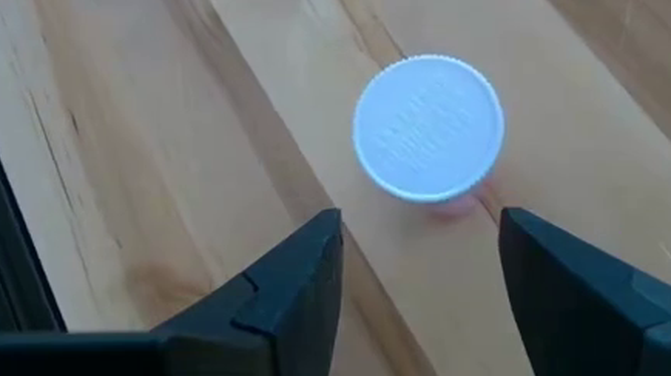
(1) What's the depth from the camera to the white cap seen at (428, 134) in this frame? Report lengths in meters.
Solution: 0.091 m
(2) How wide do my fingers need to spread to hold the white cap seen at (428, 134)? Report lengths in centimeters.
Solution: 2.7 cm
